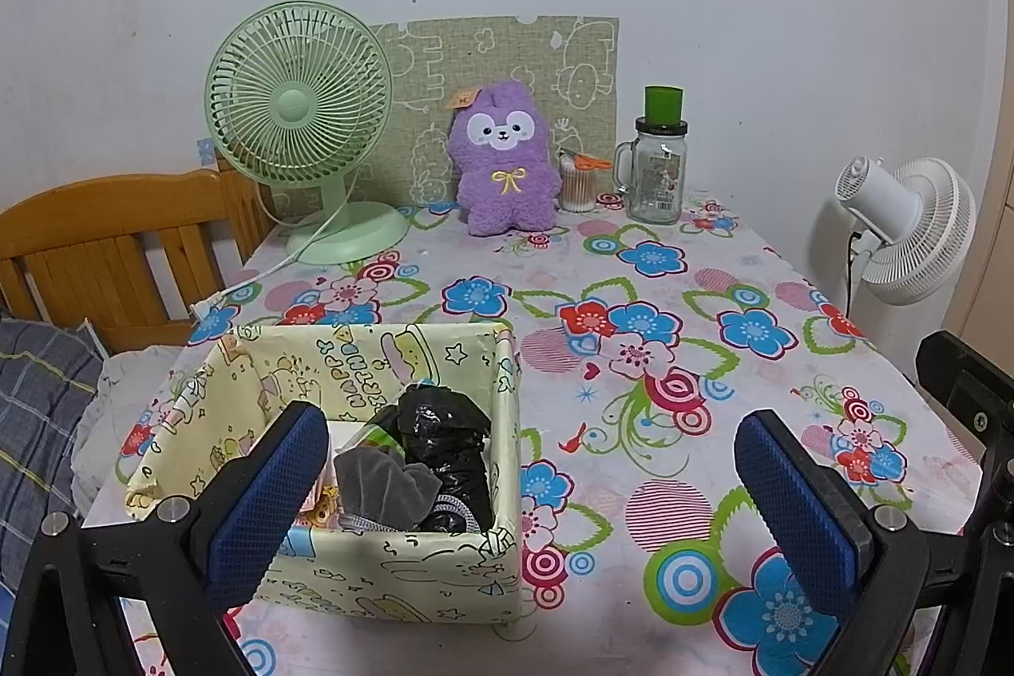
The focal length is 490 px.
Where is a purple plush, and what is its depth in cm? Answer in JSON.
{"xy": [498, 138], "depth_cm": 63.3}
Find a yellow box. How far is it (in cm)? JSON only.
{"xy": [352, 369], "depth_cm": 30.3}
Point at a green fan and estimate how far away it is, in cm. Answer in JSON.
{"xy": [299, 81], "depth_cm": 44.6}
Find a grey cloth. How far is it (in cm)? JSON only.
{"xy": [383, 491], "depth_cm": 21.0}
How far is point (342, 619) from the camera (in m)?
0.207
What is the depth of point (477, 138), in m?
0.636
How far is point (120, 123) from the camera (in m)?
0.602
